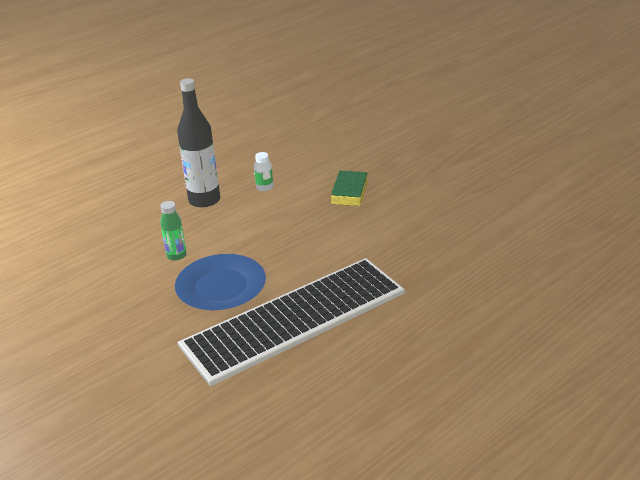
Input: Taking the bottle at (263, 172) as the reference, how far behind it is point (233, 42) in depth?
1. 2.6 ft 2. 4.9 ft
Output: 1.
Input: Taking the keyboard at (288, 320) as the reference, how far behind it is point (531, 221) in depth?
1. 0.9 ft 2. 0.4 ft
Output: 1.
Input: Taking point (201, 276) as the reference, how far behind it is point (385, 111) in depth?
1. 2.8 ft 2. 1.9 ft
Output: 2.
